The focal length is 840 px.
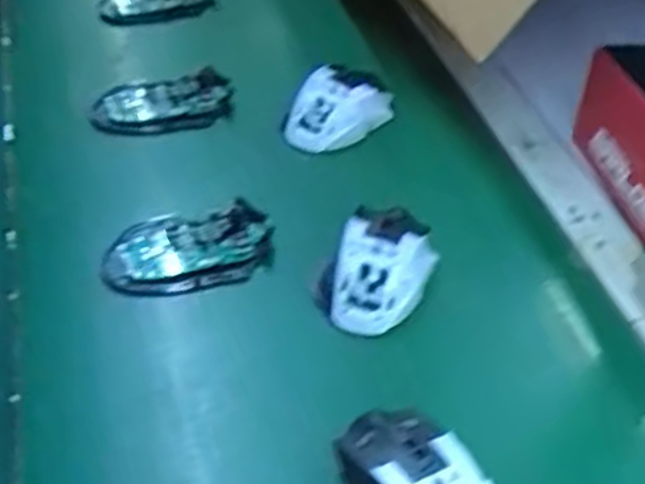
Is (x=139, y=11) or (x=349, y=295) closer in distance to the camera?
(x=349, y=295)

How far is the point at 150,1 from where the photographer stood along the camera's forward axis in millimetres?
951

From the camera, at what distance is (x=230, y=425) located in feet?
1.658

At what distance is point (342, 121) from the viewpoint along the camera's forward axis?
27.92 inches

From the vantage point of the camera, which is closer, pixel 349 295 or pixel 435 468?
pixel 435 468

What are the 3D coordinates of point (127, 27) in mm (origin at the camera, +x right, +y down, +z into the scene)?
(-208, -229, 916)

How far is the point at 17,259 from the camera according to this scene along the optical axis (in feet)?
2.070

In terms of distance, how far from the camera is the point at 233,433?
0.502m

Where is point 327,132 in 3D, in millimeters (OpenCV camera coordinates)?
(4, -91, 706)

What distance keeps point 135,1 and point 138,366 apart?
0.535 meters

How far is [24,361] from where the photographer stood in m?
0.555

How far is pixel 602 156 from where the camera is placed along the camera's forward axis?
0.669m

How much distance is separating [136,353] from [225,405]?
0.076 m

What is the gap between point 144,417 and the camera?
1.680 ft

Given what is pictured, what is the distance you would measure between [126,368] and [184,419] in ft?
0.195

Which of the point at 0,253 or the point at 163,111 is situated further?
the point at 163,111

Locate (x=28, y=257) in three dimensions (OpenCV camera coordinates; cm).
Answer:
(-21.8, 1.2, 63.2)

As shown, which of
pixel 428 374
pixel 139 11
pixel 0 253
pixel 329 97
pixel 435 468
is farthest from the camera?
pixel 139 11

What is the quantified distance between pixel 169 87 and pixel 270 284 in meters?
0.261

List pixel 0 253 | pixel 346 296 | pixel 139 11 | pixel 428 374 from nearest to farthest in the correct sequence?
pixel 346 296, pixel 0 253, pixel 428 374, pixel 139 11

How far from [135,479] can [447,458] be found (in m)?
0.178

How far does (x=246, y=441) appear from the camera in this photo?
1.639 feet

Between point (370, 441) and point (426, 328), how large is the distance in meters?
0.423
